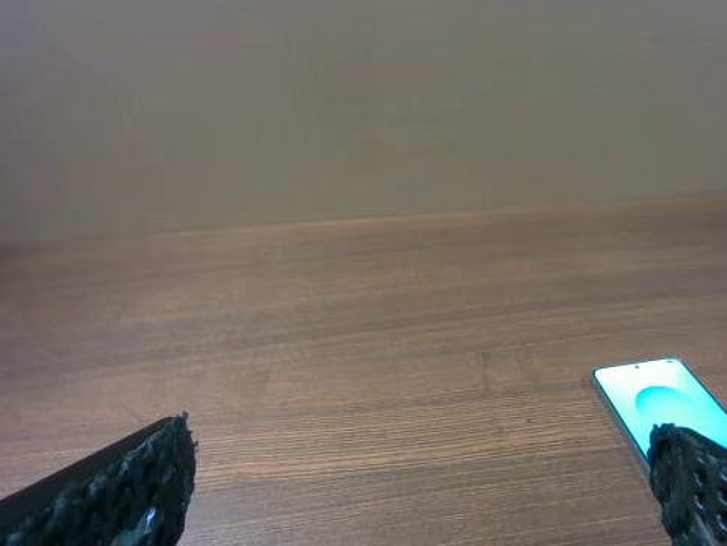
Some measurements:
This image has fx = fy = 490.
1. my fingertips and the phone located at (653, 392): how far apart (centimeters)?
28.1
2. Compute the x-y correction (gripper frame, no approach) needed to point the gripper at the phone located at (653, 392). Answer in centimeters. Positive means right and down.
14.8, 14.4
